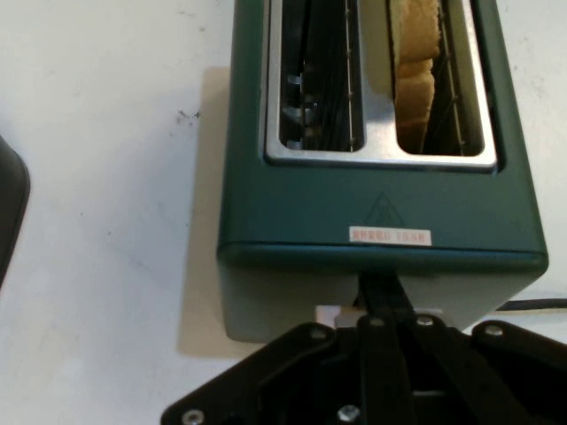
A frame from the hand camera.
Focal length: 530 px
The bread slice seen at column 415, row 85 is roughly 0.6 in across.
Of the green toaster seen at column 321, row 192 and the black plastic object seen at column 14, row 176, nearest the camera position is the green toaster.
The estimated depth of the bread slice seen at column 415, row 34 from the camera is 7.8 in.
